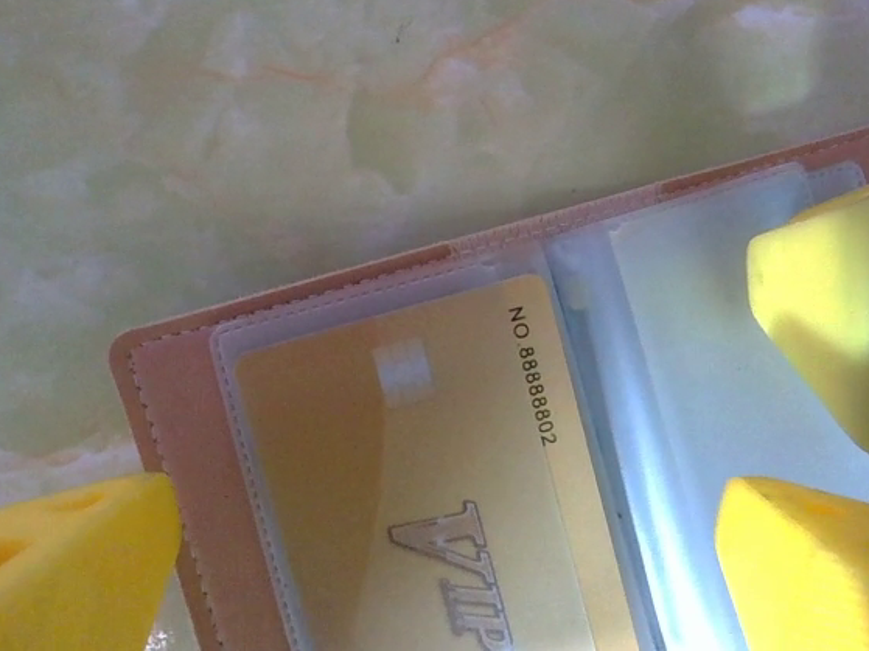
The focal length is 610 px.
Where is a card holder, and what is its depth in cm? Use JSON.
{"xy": [600, 250], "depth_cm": 11.1}
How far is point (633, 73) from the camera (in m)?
0.121
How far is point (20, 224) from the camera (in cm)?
10.4
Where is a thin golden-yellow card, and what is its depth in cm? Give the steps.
Position in the image: (425, 465)
Opposite edges: (280, 536), (589, 459)
Size in pixels = √((589 − 280)² + (536 − 459)²) = 318 px
True size ≈ 5.5 cm
Distance = focal length × true size / size in pixels = 610 × 5.5 / 318 = 10.6 cm
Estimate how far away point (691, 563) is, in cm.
11.3
